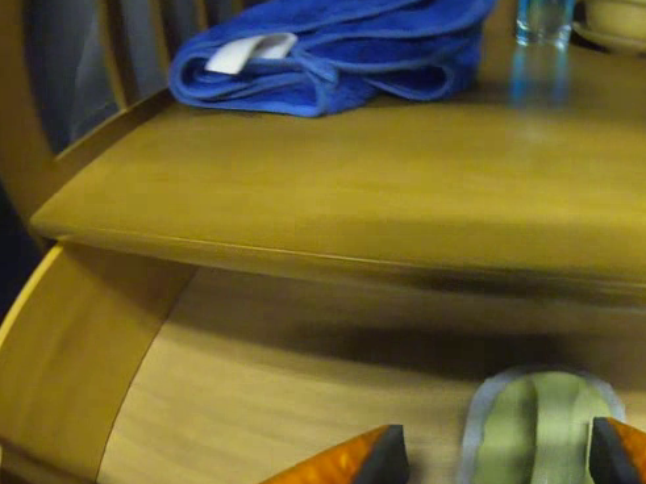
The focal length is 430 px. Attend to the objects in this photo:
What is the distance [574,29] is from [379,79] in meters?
0.243

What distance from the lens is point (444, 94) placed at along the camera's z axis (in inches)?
8.25

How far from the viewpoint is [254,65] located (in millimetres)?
216

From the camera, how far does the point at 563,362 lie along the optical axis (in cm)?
19.6

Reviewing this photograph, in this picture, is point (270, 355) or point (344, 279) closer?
point (344, 279)

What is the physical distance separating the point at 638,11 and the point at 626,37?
0.032m

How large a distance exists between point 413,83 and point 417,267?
5.40 inches

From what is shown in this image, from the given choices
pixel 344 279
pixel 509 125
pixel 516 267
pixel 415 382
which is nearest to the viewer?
pixel 516 267

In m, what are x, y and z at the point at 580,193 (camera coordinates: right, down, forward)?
(0.087, -0.020, 0.128)

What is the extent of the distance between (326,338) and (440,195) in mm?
145

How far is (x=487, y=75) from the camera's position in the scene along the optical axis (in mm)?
246

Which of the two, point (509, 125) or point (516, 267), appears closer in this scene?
point (516, 267)

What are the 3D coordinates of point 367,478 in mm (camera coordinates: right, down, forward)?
(6, 77, 107)

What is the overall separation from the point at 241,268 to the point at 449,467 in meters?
0.140

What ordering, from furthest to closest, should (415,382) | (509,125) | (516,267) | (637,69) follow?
(637,69) → (415,382) → (509,125) → (516,267)

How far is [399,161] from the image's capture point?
168mm

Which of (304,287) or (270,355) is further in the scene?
(304,287)

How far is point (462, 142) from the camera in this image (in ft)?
0.562

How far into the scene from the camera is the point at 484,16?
0.207m

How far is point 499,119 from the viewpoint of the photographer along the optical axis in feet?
0.611

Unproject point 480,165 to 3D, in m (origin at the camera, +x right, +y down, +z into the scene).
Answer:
(0.059, -0.035, 0.155)

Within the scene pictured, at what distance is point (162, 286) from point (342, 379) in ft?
0.530

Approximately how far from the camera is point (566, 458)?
4.47 inches
